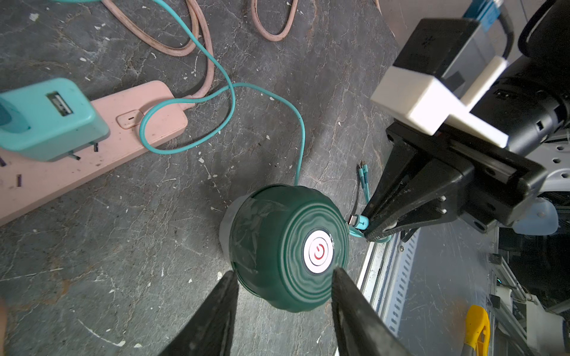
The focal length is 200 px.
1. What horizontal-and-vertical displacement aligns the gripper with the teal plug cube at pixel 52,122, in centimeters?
12.2 centimetres to the left; 6.1 centimetres up.
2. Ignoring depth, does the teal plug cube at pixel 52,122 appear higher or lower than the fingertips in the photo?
Higher.
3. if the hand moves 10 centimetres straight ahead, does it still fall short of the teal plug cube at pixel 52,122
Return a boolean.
False
